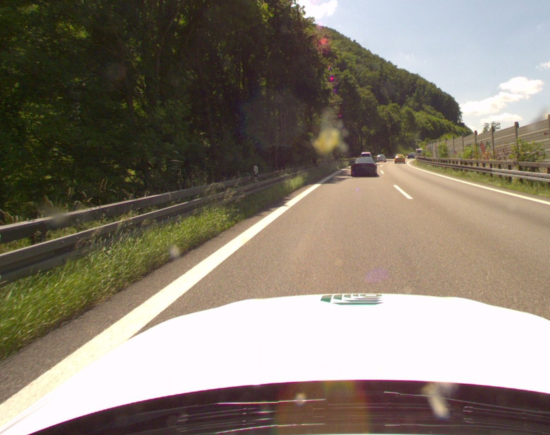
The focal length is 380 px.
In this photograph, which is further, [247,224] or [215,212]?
[247,224]

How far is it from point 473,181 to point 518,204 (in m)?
9.50

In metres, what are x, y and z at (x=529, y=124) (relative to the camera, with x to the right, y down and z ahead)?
(13.58, -4.69, 17.58)

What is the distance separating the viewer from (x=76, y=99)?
18743mm

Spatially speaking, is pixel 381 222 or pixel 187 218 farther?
pixel 381 222

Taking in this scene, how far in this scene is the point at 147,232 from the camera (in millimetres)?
6135

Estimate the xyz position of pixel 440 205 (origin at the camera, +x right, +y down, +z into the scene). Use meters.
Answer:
(4.93, -0.29, 10.62)

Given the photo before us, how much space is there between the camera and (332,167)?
3599 cm

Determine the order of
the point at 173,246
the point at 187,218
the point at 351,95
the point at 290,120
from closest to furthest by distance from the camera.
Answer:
1. the point at 173,246
2. the point at 187,218
3. the point at 290,120
4. the point at 351,95

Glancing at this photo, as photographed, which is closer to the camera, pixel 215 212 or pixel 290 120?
pixel 215 212

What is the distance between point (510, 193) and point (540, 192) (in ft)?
3.60

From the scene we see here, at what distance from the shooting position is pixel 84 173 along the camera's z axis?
1601 cm

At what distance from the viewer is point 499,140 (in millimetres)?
22138

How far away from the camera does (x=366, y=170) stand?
24607mm

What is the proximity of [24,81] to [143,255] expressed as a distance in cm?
1423

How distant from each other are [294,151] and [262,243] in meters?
24.2

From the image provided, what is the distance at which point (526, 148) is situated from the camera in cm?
1828

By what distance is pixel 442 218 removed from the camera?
8291 mm

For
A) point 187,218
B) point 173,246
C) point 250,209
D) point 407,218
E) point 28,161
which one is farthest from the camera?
point 28,161

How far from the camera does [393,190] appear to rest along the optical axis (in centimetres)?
1510

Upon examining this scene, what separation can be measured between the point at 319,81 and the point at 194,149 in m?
21.3

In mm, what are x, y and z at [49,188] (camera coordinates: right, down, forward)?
(-8038, -1187, 15659)

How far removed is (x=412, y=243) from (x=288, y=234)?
238cm
